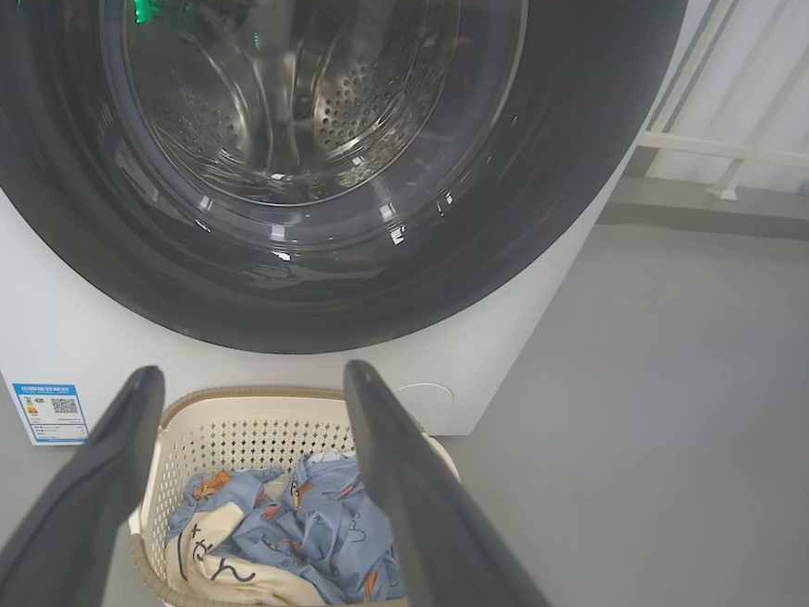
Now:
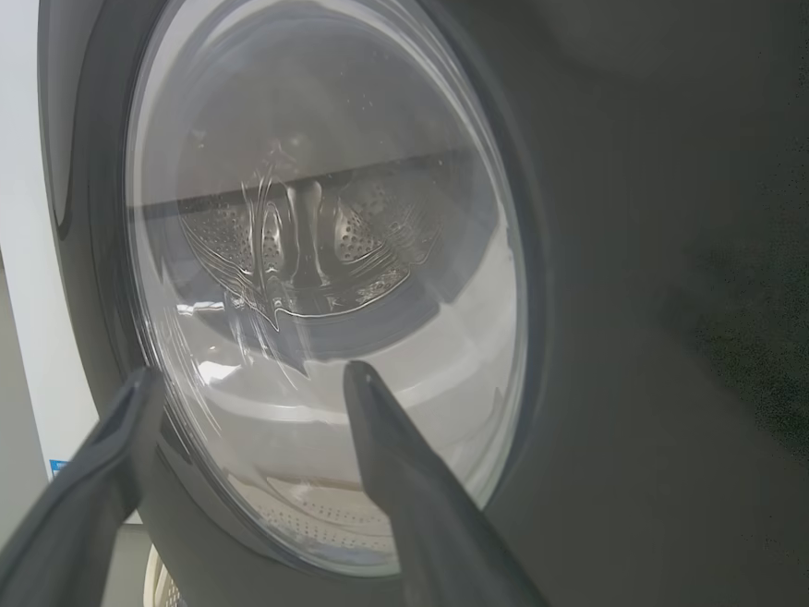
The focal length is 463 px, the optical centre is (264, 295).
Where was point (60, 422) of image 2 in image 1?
[18, 347]
